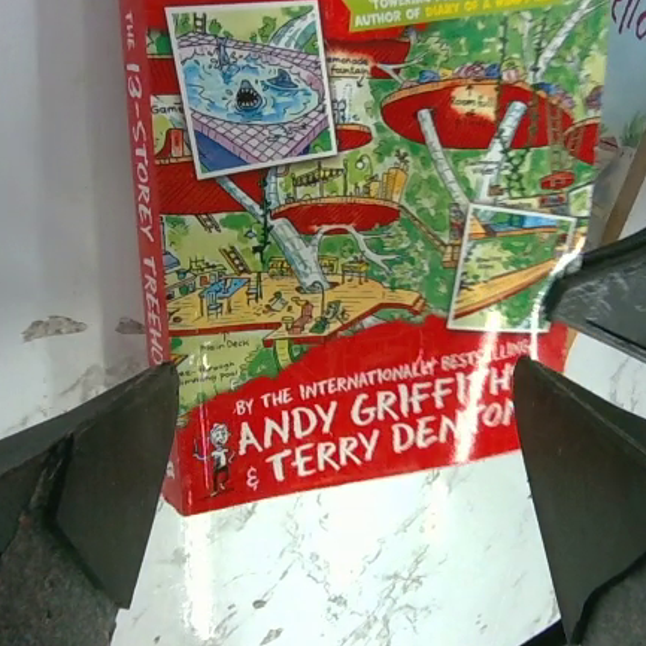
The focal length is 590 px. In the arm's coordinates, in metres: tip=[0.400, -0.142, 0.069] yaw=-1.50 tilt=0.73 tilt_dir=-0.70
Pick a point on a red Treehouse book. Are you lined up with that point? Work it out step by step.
Red Treehouse book: at (366, 117)
Where the gripper would land if it went straight down: (316, 353)
Offset right in the image: about 0.017 m
Offset up in the image: about 0.062 m
Image right, in the arm's axes = (cos(yaw), sin(yaw)) = (cos(-1.50), sin(-1.50)) = (0.071, -0.997)
Image up, in the arm's axes = (-sin(yaw), cos(yaw)) = (0.997, 0.071)
Move = offset right * image right + offset up * image up = 0.017 * (0.071, -0.997) + 0.062 * (0.997, 0.071) = (0.063, -0.013) m
Goal = tip + move = (0.400, -0.142) + (0.063, -0.013) = (0.463, -0.155) m
Distance to move = sqrt(0.063^2 + (-0.013)^2) = 0.064 m
Lined up (within 0.02 m)? 0.064 >= 0.02, so no
